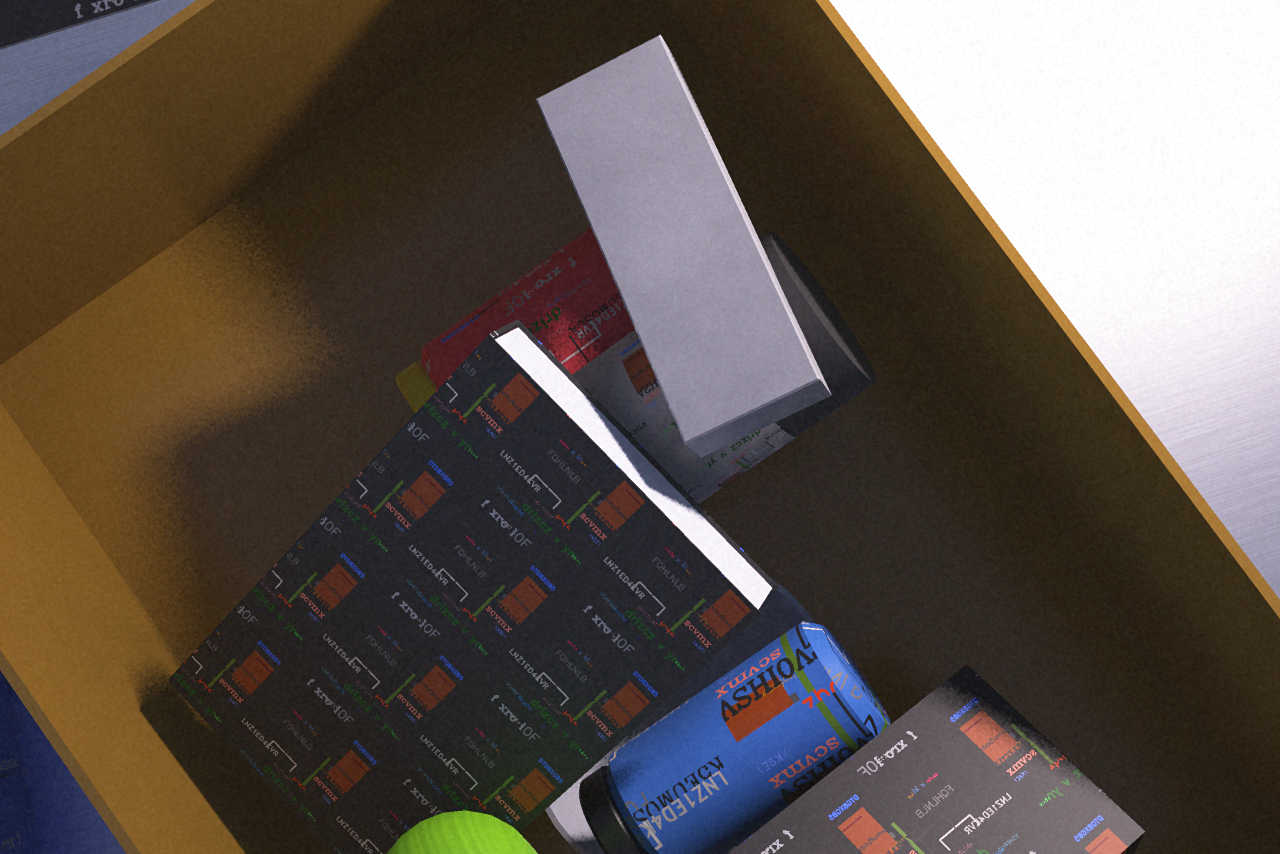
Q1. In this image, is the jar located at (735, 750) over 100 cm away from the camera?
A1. no

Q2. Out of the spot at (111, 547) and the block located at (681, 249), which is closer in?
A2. block located at (681, 249)

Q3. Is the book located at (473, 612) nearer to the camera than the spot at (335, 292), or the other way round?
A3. book located at (473, 612)

